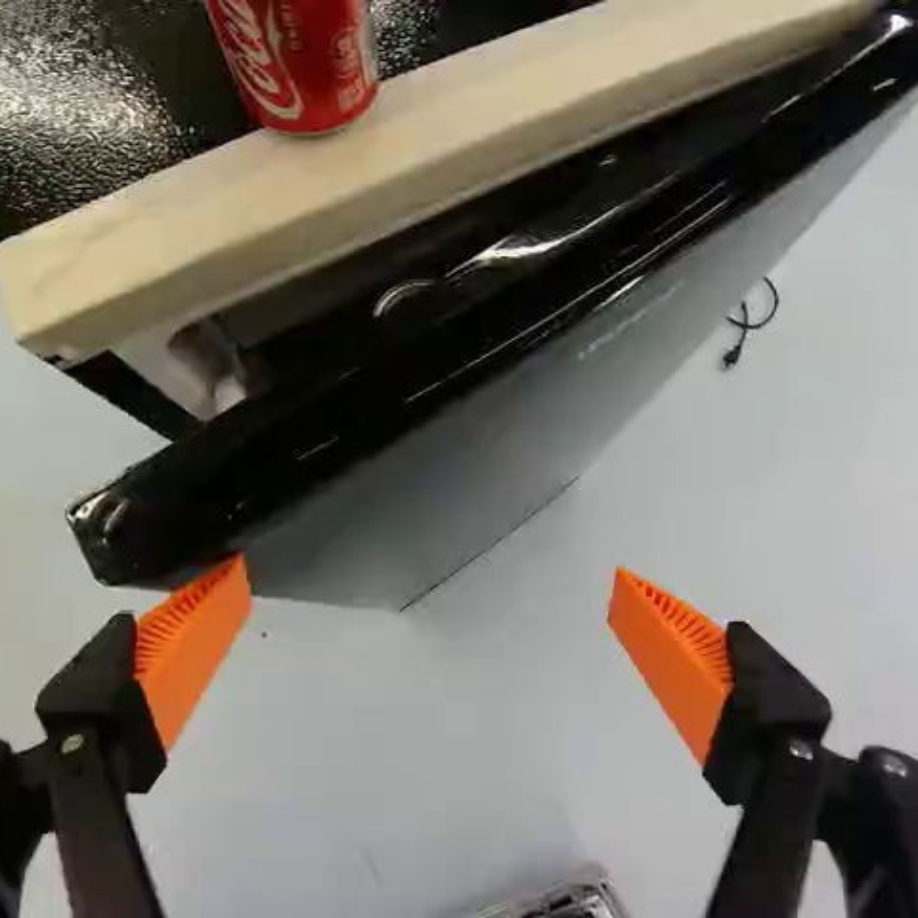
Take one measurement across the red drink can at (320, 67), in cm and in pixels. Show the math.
Real span: about 5.5 cm
Edge pixels: (230, 67), (375, 67)
Span in the image = 375 - 230 = 145 px
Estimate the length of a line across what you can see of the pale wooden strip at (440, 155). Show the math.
Real span: about 5.7 cm
Edge pixels: (406, 75), (460, 201)
Span in the image = sqrt((460 - 406)^2 + (201 - 75)^2) = 137 px
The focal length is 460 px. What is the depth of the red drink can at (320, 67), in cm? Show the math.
Depth = focal length * real span / span in the image = 460 * 5.5 / 145 = 17.4 cm
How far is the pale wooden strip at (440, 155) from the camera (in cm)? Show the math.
Depth = focal length * real span / span in the image = 460 * 5.7 / 137 = 19.1 cm
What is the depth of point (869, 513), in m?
0.939
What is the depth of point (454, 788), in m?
0.793
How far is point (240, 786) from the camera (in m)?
0.793
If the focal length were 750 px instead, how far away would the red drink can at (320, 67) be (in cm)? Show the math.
Depth = focal length * real span / span in the image = 750 * 5.5 / 145 = 28.4 cm
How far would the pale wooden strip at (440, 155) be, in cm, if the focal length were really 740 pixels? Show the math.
Depth = focal length * real span / span in the image = 740 * 5.7 / 137 = 30.8 cm
